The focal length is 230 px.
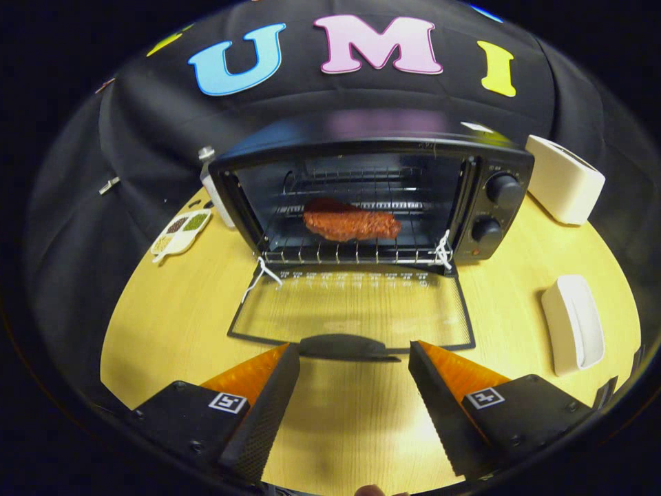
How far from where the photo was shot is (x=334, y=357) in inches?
8.34

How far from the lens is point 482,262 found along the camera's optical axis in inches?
10.25

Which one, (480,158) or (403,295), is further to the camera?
(403,295)

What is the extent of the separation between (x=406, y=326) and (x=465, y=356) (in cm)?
7.7

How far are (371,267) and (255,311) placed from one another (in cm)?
16.8

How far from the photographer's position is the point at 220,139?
600 millimetres

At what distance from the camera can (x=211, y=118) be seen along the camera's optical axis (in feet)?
1.760

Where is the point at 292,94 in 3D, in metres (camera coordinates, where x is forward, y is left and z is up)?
(0.509, 0.124, 0.518)

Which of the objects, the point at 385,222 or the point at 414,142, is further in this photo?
the point at 385,222

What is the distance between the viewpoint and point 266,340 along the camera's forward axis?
0.240m

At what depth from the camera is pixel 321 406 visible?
17.3 cm

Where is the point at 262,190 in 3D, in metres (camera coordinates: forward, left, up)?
(0.283, 0.091, 0.088)

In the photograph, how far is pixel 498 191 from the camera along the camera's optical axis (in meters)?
0.158

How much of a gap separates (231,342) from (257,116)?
69.1cm

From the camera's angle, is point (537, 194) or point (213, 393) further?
point (537, 194)

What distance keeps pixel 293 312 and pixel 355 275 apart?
95mm

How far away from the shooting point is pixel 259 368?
108 millimetres

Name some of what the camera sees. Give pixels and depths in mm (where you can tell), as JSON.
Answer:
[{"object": "wire rack", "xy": [350, 252]}, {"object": "white oblong dish", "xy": [572, 323]}, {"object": "round wooden table", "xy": [164, 323], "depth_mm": 282}, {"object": "black toaster oven", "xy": [371, 148], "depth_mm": 165}, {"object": "small divided plate", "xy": [180, 235], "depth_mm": 438}, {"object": "white toaster", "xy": [565, 179]}]
